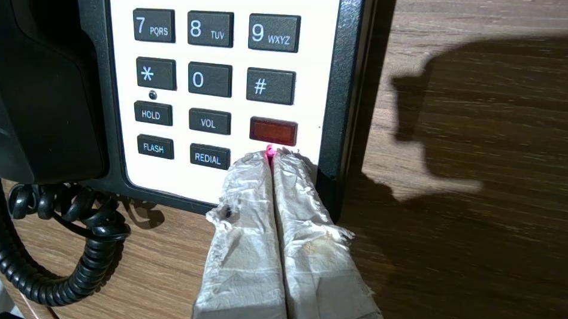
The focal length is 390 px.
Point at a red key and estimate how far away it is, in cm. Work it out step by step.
Position in the image: (274, 131)
Opposite edges: (250, 128), (297, 134)
Span in pixels = sqrt((297 - 250)^2 + (134 - 128)^2) = 47 px
Actual span: about 1.5 cm
Depth = focal length * actual span / span in pixels = 390 * 1.5 / 47 = 12.4 cm
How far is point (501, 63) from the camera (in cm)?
12.6
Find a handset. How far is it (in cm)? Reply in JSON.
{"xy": [12, 73], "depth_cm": 12.0}
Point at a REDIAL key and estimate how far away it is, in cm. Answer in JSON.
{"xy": [209, 158], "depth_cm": 13.7}
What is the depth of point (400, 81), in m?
0.14
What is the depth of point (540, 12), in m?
0.12
